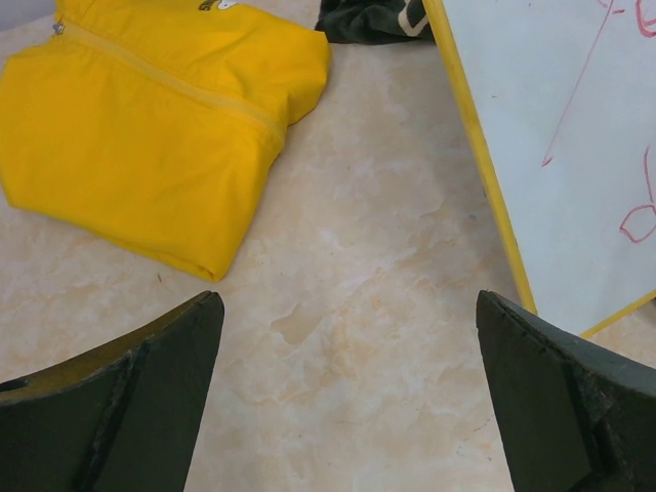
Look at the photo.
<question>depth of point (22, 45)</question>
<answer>0.552 metres</answer>
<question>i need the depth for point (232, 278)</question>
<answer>0.382 metres</answer>
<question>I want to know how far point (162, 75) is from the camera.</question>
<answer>0.399 metres</answer>
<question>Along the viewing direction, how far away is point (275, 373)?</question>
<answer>0.346 metres</answer>
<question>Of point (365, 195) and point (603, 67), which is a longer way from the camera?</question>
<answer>point (365, 195)</answer>
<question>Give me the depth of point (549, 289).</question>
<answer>0.254 metres</answer>
